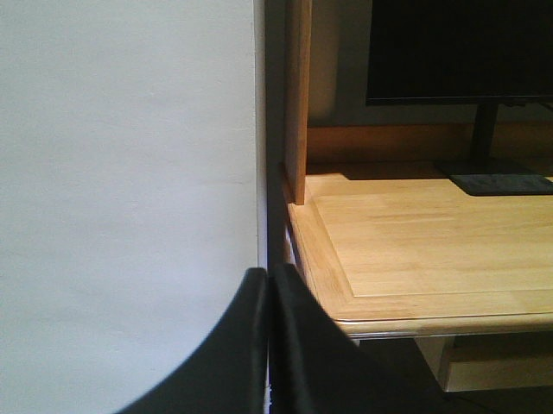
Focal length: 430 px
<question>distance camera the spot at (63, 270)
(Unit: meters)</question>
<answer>0.774 m from the camera.</answer>
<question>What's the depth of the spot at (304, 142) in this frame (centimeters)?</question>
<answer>70.0 cm or so.</answer>
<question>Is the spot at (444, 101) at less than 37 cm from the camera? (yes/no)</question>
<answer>no</answer>
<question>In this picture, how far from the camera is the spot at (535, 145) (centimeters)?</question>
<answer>97.0 cm or so.</answer>
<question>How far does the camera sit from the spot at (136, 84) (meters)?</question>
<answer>0.658 m or so.</answer>
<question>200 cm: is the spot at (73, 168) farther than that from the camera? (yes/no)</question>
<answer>no</answer>
